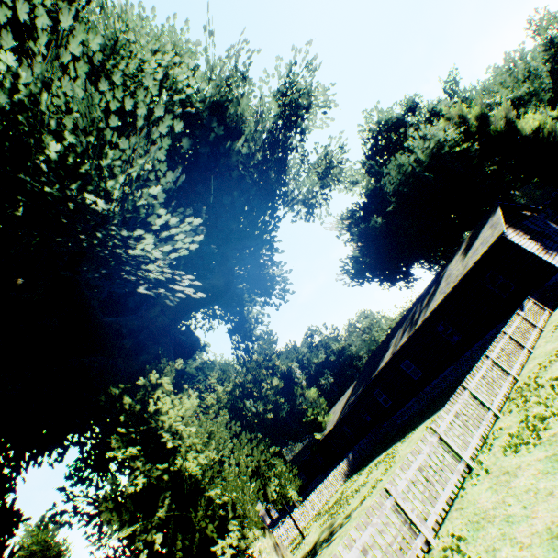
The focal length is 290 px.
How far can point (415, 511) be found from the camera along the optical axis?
6.78 meters

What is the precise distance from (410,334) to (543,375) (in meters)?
13.7

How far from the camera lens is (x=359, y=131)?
136 ft

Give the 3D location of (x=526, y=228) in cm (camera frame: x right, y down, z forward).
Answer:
(1726, -359, 2066)

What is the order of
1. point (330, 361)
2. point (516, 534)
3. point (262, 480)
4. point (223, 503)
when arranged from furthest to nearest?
point (330, 361)
point (262, 480)
point (223, 503)
point (516, 534)

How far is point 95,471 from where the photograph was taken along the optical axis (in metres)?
19.9

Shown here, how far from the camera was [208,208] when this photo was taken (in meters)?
17.9

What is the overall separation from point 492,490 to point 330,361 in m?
51.7

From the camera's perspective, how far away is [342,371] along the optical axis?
2201 inches

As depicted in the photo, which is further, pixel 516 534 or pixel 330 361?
pixel 330 361

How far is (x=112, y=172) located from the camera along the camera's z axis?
978 cm

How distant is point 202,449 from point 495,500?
6.94m

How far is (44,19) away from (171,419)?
1194cm

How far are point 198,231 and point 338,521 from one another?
1769 centimetres

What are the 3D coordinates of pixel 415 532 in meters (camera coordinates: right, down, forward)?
(2.93, 5.47, 6.47)

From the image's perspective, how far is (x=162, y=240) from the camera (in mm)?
14547

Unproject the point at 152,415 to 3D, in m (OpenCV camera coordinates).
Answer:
(-3.54, 3.80, 8.25)

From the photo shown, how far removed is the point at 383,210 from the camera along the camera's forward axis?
3447 centimetres

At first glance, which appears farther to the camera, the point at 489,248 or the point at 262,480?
the point at 262,480

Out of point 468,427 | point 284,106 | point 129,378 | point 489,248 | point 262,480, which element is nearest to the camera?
point 468,427

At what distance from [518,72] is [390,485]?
133 feet

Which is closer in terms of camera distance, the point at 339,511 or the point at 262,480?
the point at 339,511

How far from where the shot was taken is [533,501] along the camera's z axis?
4997 millimetres
